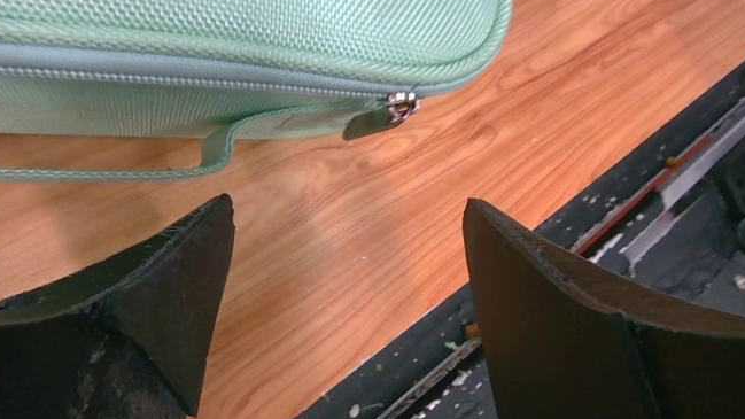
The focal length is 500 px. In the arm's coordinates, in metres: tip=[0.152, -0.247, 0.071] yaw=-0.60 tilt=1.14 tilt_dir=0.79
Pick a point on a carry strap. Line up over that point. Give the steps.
Carry strap: pixel (217, 144)
Spot straight below the gripper: (290, 223)
Error right in the image ≈ -0.035 m
Error up in the image ≈ 0.026 m
Image right, in the arm's axes = (cos(yaw), sin(yaw)) = (cos(-0.60), sin(-0.60)) = (0.825, -0.565)
Image up, in the arm's axes = (-sin(yaw), cos(yaw)) = (0.565, 0.825)
Move = error right × image right + error up × image up = -0.035 × (0.825, -0.565) + 0.026 × (0.565, 0.825) = (-0.014, 0.041) m
New position = tip + move = (0.152, -0.247) + (-0.014, 0.041) = (0.138, -0.206) m
Distance to move = √((-0.014)² + 0.041²) = 0.043 m
Lined up already (within 0.02 m)? 0.043 ≥ 0.02, so no
